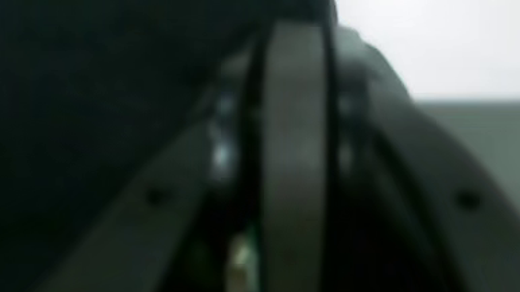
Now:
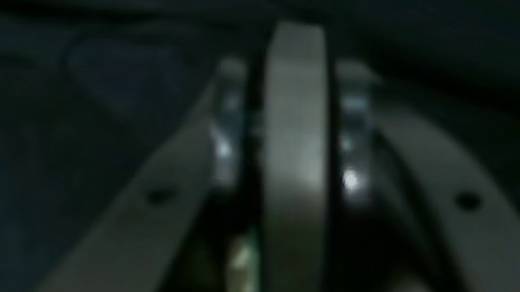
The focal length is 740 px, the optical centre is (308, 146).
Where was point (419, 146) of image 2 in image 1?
on the gripper
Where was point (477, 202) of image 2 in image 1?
on the gripper
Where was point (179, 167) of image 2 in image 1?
on the gripper
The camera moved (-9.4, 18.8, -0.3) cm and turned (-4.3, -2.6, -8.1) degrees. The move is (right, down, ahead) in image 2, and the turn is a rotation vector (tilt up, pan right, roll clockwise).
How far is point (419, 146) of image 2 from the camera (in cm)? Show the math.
Same point in image 1: it moves with the camera, so can't triangulate
Depth ≈ 9.2 cm
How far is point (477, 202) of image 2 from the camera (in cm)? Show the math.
Same point in image 1: it moves with the camera, so can't triangulate
Depth ≈ 8.4 cm
